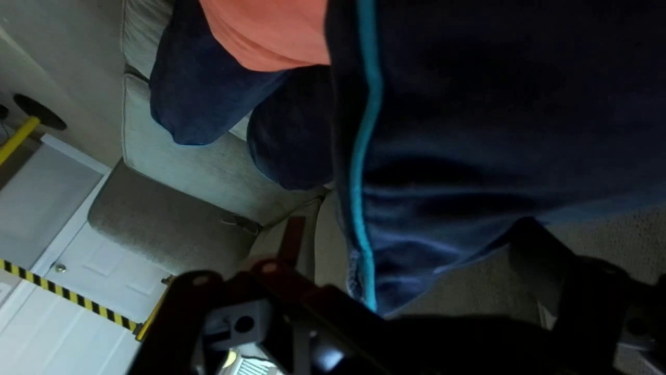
Need depth of pixel (617, 229) from the camera.
[a] 0.32m
[b] 0.52m
[c] 0.19m
-> a
If you stretched a string from pixel (122, 325) straight to pixel (49, 89), how long would it be?
[a] 1.00m
[b] 1.86m
-> b
Work out how far pixel (228, 197) is from the camera's viewpoint.
[a] 1.30m
[b] 0.68m
[c] 2.51m
-> a
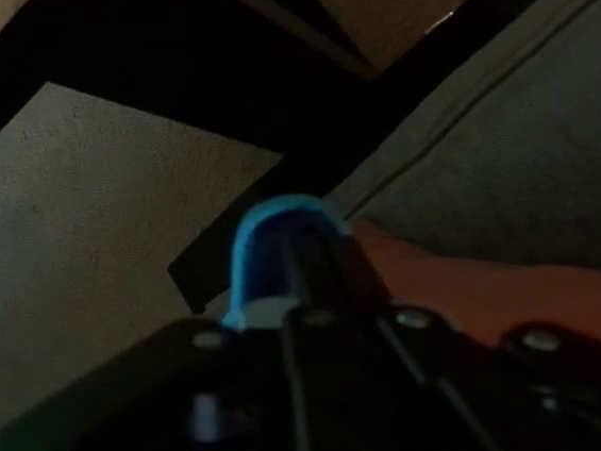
Need depth of pixel (46, 164) from the camera.
[a] 1.24m
[b] 1.90m
-> a
If you stretched a string from pixel (577, 162) straight to pixel (88, 369), how long would it be?
[a] 1.82m
[b] 0.89m
-> b
Work out how far pixel (328, 321) is from the camera's viewpoint.
[a] 0.08m
[b] 0.13m
-> b
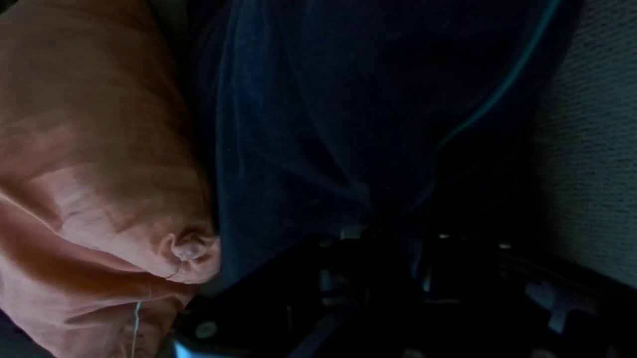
Need depth of pixel (70, 103) from the camera.
[a] 0.26m
[b] 0.18m
-> a
If you stretched a string from pixel (9, 151) straight to pixel (70, 103), how long would it be? Report lengths in m.
-> 0.06m
Work out how far pixel (571, 67) is from the camera's viewpoint.
[a] 0.36m
[b] 0.16m
[c] 0.24m
-> b
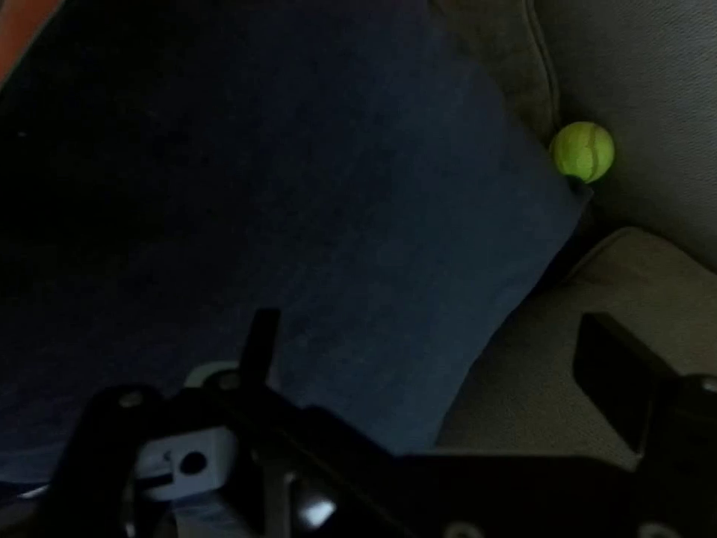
Need depth of pixel (309, 480) from the camera.
[a] 0.05m
[b] 0.08m
-> b
If you stretched a string from pixel (708, 93) straight to pixel (715, 486), how long would it be?
[a] 0.23m
[b] 0.71m
[c] 0.13m
[d] 0.41m
-> d
Work out how far pixel (708, 93) is from the camera's viewpoint.
[a] 0.61m
[b] 1.37m
[c] 0.91m
[d] 0.40m
-> d
